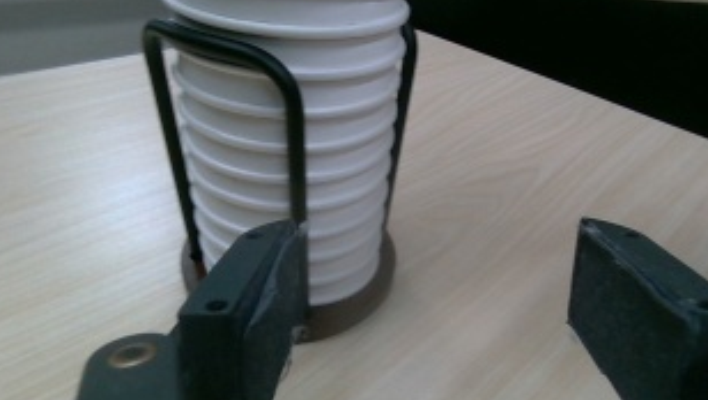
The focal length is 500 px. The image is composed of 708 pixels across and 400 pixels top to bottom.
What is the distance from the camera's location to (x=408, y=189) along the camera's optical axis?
0.333 metres

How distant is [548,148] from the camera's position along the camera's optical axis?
399mm

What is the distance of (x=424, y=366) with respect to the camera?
0.217m

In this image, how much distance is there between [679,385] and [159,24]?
173 mm

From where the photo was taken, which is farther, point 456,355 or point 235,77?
point 456,355

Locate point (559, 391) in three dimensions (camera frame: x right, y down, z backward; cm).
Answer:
(9.0, 8.4, -20.9)

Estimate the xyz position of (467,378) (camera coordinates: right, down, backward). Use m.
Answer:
(0.050, 0.078, -0.212)

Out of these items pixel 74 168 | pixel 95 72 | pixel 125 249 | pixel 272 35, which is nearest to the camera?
pixel 272 35

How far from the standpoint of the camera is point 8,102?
1.289ft

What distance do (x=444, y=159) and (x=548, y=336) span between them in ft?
0.553

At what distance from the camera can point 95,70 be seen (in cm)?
45.7

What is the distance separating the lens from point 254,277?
0.081 m

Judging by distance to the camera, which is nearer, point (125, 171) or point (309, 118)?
point (309, 118)

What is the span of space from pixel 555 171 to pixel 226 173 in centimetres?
26.8

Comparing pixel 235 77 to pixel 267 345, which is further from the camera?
pixel 235 77

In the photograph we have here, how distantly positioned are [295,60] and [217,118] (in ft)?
0.122

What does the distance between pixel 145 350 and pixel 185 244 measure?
19.2 cm

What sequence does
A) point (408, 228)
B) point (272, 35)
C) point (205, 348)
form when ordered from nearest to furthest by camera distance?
1. point (205, 348)
2. point (272, 35)
3. point (408, 228)

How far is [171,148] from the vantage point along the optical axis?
210 mm

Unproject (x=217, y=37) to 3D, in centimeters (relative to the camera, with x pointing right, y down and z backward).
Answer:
(-4.2, -5.0, -15.9)

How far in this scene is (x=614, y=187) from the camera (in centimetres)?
35.5

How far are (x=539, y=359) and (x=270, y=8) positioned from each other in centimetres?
18.5

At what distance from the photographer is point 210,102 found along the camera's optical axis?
0.175 metres
